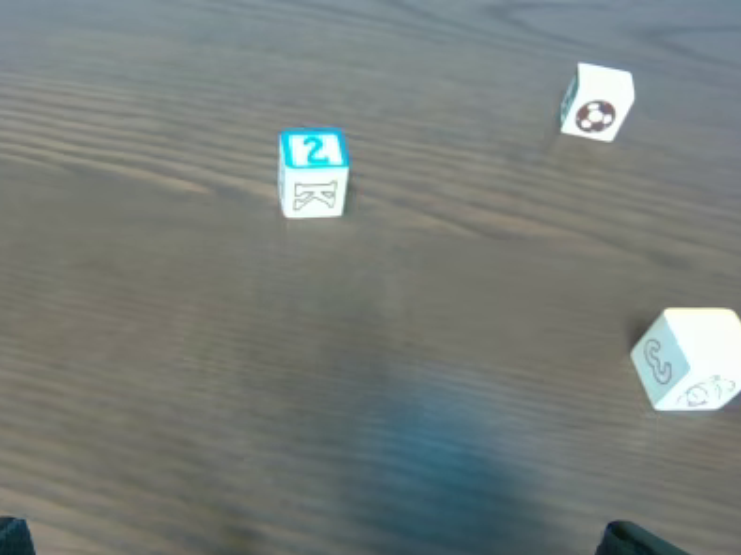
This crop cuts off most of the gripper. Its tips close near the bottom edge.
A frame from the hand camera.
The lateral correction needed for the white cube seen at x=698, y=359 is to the right.
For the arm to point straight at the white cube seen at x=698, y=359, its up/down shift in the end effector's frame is 1.3 in down.
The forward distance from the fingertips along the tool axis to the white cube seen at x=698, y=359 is 5.1 in.
